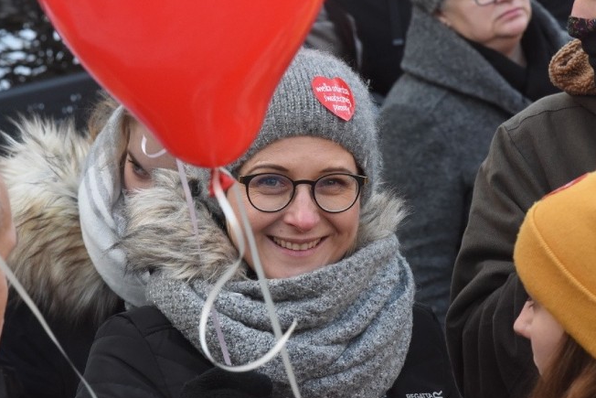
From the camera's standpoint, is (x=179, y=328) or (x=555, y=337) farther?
(x=179, y=328)

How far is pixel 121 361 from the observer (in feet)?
7.67

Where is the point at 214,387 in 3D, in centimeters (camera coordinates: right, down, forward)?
(-13, 30, 200)

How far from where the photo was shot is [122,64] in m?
1.78

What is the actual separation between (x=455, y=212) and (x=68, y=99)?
178 centimetres

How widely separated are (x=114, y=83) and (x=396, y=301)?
100 centimetres

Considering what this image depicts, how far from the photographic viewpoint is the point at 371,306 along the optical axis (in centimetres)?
255

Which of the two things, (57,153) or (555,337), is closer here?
(555,337)

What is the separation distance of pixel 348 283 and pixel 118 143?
27.6 inches

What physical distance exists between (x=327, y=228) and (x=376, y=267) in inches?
5.7

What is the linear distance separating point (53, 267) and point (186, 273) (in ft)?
1.63

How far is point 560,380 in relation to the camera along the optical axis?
1842 millimetres

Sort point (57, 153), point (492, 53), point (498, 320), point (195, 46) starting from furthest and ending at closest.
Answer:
point (492, 53) > point (57, 153) > point (498, 320) > point (195, 46)

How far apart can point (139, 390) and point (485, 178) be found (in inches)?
31.3

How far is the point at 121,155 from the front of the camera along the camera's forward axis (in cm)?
288

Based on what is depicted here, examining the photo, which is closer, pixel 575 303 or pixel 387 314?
pixel 575 303

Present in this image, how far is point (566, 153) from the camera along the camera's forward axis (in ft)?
7.87

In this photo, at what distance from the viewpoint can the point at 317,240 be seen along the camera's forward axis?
2545 mm

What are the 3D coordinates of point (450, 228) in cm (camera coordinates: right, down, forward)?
(43, 8, 353)

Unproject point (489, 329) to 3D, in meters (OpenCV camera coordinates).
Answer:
(0.36, 0.25, 2.33)

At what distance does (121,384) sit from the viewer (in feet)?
7.54

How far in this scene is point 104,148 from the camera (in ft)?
9.42

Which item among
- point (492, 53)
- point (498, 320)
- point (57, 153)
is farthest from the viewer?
point (492, 53)
